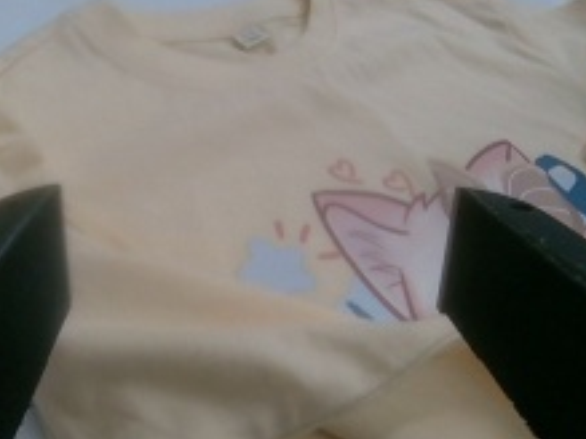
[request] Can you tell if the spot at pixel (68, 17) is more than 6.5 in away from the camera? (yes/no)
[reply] Yes.
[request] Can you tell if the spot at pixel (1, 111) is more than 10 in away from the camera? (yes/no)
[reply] No.
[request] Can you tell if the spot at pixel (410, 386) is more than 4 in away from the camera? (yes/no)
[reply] Yes.
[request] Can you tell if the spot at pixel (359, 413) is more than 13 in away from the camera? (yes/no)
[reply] No.
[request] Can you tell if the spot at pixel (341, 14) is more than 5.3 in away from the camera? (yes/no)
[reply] Yes.
